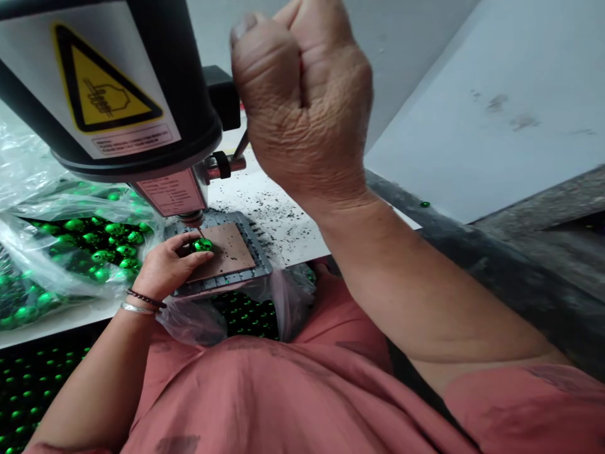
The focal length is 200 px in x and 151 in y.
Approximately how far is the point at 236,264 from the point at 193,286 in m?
0.080

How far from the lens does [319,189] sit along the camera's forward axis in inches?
4.69

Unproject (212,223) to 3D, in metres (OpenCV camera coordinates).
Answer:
(-0.161, -0.009, 0.335)

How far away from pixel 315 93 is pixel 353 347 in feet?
1.572

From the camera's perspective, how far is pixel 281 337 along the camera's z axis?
0.404 m

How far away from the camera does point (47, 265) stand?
15.2 centimetres

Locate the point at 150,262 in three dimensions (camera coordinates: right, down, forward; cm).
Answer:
(-18.1, 6.0, 19.6)

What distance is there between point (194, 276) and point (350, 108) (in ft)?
0.965

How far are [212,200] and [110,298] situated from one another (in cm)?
29.5

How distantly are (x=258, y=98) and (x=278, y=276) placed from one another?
0.315 metres

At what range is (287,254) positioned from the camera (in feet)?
1.176

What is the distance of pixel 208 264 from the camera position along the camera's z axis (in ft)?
0.910

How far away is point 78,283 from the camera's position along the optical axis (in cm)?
17.3

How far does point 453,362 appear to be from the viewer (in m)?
0.181

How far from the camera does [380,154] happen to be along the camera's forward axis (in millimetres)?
1512

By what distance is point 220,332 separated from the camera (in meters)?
0.370

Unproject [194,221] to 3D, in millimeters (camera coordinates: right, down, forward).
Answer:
(-108, -8, 181)
